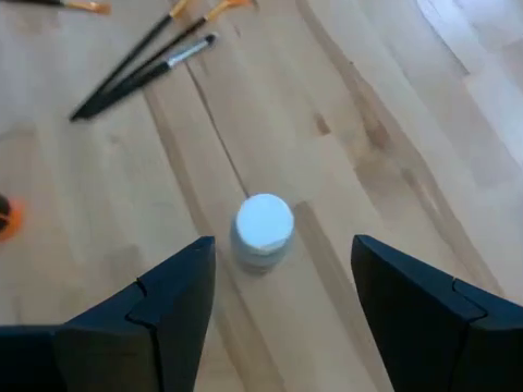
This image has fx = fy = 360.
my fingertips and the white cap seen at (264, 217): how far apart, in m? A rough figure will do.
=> 0.06m
